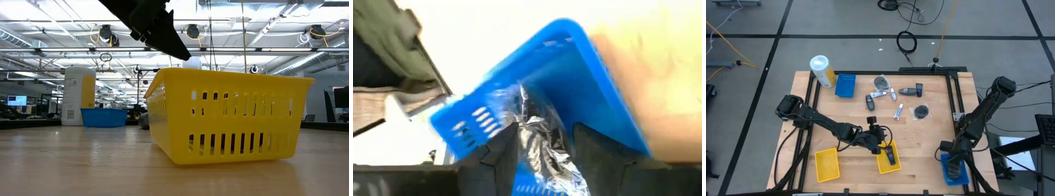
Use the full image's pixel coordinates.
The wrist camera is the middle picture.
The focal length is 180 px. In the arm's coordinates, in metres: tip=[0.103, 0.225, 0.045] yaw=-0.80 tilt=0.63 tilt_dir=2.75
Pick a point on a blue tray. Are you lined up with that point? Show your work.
Blue tray: at (582, 70)
Spot straight below the gripper: (575, 93)
Gap right in the image ≈ 0.003 m
Gap up in the image ≈ 0.020 m
Image right, in the arm's axes = (cos(yaw), sin(yaw)) = (cos(-0.80), sin(-0.80)) = (0.697, -0.717)
Image up, in the arm's axes = (-sin(yaw), cos(yaw)) = (0.717, 0.697)
Move = gap right × image right + gap up × image up = 0.003 × (0.697, -0.717) + 0.020 × (0.717, 0.697) = (0.016, 0.012) m
New position = tip + move = (0.103, 0.225) + (0.016, 0.012) = (0.119, 0.237) m
Length of the move = √(0.016² + 0.012²) = 0.02000 m
Lined up (within 0.02 m)? 0.02000 ≥ 0.02, so no
